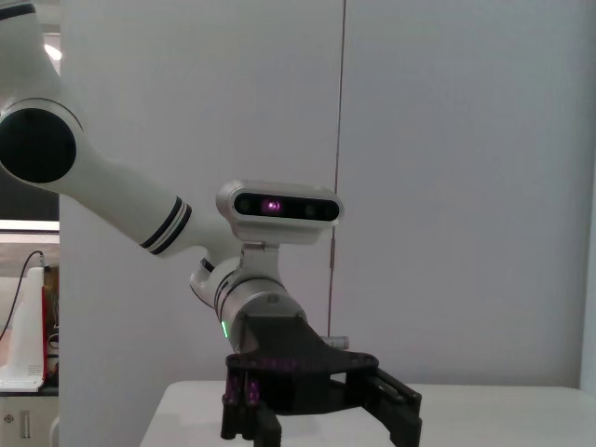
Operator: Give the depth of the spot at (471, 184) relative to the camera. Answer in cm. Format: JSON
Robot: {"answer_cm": 74.6}
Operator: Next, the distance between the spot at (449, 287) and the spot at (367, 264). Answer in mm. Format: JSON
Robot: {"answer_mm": 117}
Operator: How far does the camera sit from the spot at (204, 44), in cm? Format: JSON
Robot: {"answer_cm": 70.0}
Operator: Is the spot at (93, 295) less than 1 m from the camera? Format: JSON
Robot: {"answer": true}
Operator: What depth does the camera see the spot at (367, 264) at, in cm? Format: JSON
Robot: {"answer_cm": 74.6}
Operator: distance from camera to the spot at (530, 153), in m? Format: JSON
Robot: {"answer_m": 0.747}
